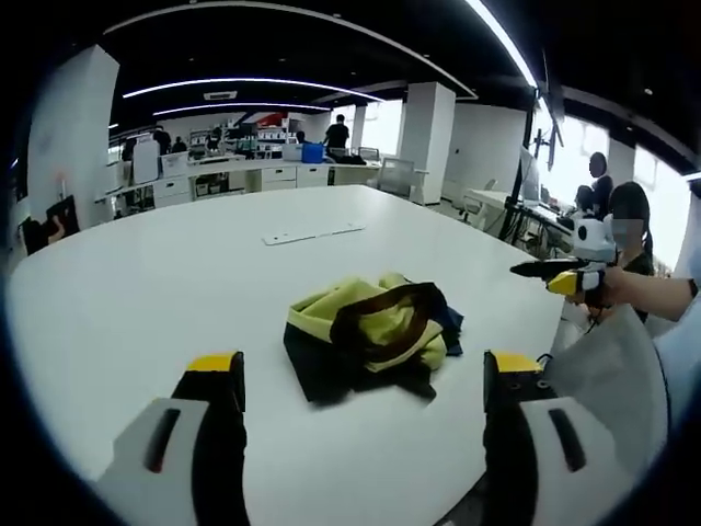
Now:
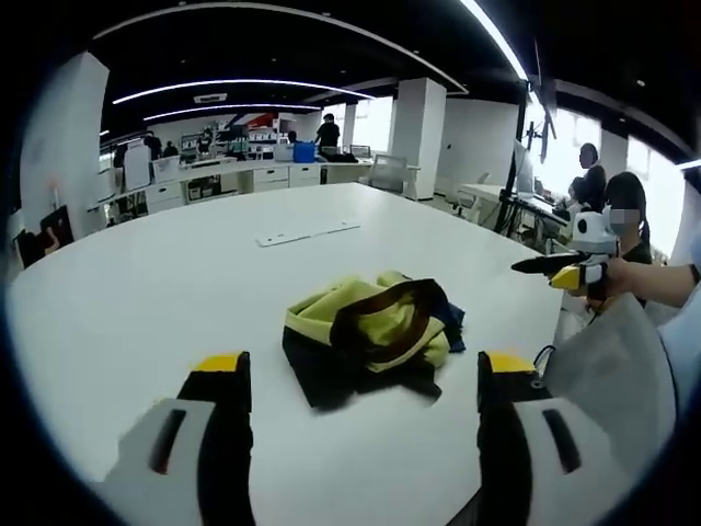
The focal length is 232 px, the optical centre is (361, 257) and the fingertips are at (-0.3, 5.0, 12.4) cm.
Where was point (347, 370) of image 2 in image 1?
[347, 369]
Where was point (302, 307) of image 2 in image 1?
[305, 305]
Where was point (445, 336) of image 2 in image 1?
[442, 340]
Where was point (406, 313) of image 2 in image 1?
[405, 315]
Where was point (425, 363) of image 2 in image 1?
[422, 365]
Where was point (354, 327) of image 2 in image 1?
[354, 326]
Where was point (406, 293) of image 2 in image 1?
[406, 295]
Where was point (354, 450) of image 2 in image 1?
[348, 447]
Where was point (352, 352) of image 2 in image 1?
[351, 352]
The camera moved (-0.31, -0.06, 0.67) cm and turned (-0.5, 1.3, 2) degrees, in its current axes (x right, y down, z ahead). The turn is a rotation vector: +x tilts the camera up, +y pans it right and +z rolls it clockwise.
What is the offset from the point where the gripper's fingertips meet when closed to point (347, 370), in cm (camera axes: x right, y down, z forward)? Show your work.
Match in image 1: (347, 369)
Lens distortion: small
Corrected for the turn = (347, 369) rotated by (0.5, -1.3, -2) degrees = (346, 367)
Shift in y = 367 - 370 = -3 px, too small to triangulate
Estimated depth: about 22.3 cm
Right of the camera: about -1.4 cm
Down from the camera: about 11.9 cm
Offset = (right, down, depth) - fingertips = (-1.4, 11.9, 22.3) - (-0.3, 5.0, 12.4) = (-1.1, 6.9, 9.9) cm
Between the fingers? no
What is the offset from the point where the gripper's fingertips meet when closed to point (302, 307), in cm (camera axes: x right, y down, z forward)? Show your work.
Match in image 1: (305, 305)
Lens distortion: small
Corrected for the turn = (305, 305) rotated by (0.5, -1.3, -2) degrees = (301, 305)
Shift in y = 305 - 307 = -2 px, too small to triangulate
Estimated depth: about 27.7 cm
Right of the camera: about -7.3 cm
Down from the camera: about 6.2 cm
Offset = (right, down, depth) - fingertips = (-7.3, 6.2, 27.7) - (-0.3, 5.0, 12.4) = (-7.0, 1.2, 15.3) cm
Between the fingers? no
